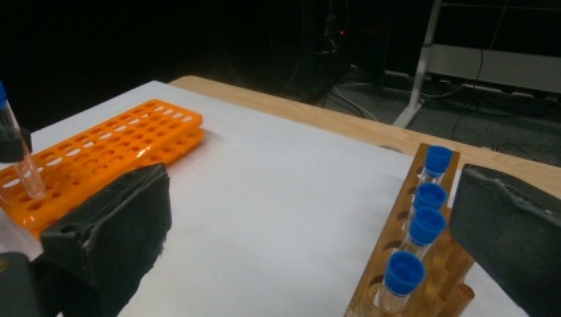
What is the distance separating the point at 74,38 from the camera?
0.999m

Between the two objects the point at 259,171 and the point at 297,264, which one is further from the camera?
the point at 259,171

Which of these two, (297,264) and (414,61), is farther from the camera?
(414,61)

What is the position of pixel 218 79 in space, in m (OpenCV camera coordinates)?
(-0.371, -0.477, 1.752)

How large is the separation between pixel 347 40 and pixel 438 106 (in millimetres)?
766

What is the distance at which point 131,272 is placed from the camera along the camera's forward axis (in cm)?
6.8

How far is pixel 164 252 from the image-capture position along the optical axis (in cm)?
29.7

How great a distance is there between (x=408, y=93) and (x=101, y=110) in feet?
5.984

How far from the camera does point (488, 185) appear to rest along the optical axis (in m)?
0.073

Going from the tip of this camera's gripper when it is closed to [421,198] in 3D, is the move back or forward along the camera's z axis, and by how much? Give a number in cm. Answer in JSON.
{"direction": "forward", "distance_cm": 5.7}

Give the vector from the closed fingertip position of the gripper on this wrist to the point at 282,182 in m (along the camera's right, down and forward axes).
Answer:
(-0.005, 0.026, 0.258)

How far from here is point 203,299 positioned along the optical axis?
0.255 meters

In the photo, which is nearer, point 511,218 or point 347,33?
point 511,218

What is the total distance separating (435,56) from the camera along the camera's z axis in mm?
1487

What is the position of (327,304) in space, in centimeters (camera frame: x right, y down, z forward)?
(4.1, 12.5, 24.5)

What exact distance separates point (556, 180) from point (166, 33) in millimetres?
1508

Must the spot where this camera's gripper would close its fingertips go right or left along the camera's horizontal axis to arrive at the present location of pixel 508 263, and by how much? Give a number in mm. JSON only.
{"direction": "right", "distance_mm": 46}

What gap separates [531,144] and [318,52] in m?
1.201

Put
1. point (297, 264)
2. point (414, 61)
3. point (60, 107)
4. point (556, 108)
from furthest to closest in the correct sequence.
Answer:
point (414, 61) → point (556, 108) → point (60, 107) → point (297, 264)

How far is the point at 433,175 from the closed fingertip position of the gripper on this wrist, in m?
0.138

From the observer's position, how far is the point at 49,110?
3.190ft

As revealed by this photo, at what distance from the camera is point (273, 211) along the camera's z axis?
1.089 ft

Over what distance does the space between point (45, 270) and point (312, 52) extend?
5.535ft

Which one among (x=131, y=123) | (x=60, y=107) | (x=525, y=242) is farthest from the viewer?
(x=60, y=107)

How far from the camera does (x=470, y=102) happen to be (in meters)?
1.736

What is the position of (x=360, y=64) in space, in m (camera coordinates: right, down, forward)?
(0.547, -0.637, 1.944)

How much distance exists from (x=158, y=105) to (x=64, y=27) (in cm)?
80.9
